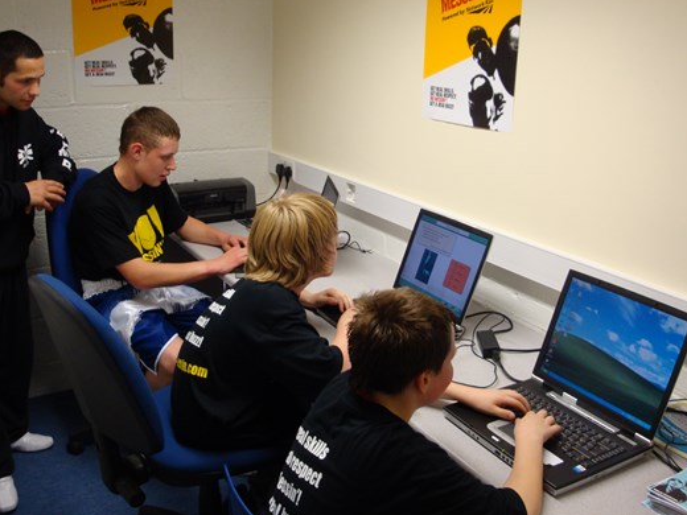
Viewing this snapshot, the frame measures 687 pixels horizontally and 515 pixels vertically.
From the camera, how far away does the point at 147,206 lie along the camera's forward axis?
240cm

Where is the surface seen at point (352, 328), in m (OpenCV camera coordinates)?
(0.02, 0.13, 1.27)

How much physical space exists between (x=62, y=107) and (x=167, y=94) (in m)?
0.44

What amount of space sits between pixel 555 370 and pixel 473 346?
1.00 feet

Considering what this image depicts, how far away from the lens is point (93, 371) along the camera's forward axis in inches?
62.6

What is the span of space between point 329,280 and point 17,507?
1.30 m

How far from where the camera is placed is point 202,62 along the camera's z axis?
2.98m

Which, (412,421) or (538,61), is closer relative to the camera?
(412,421)

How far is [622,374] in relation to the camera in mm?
1515

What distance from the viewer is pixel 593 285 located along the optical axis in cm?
159

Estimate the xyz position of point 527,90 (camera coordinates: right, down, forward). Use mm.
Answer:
(533, -485, 1979)

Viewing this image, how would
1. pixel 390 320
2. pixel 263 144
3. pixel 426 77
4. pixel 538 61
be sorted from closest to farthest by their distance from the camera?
pixel 390 320, pixel 538 61, pixel 426 77, pixel 263 144

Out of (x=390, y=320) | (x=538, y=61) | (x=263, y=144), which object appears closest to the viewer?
(x=390, y=320)

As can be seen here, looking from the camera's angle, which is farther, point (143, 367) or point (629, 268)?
point (143, 367)

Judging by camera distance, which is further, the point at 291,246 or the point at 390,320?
the point at 291,246

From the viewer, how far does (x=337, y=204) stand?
2.86 m

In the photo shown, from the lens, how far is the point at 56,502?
2307 mm

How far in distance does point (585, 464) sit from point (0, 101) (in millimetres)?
1969

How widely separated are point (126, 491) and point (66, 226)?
3.09 feet

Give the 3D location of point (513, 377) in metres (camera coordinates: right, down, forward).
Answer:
(0.43, 0.30, 1.76)

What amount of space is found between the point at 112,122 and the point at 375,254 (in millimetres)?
1254

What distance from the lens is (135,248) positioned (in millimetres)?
2233

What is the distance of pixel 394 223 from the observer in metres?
2.57
